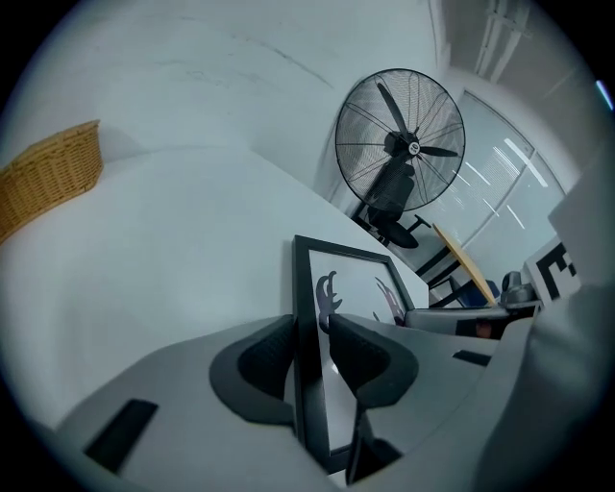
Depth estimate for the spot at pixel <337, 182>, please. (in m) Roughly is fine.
The depth is 0.93 m.

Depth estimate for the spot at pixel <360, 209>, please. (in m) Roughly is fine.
The depth is 0.92 m.

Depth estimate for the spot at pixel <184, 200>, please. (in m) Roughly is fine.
The depth is 0.15 m.

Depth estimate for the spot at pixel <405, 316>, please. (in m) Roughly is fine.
The depth is 0.13 m.

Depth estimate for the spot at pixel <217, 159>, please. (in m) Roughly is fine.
The depth is 0.26 m.

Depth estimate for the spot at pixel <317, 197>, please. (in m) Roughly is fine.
The depth is 0.30 m.

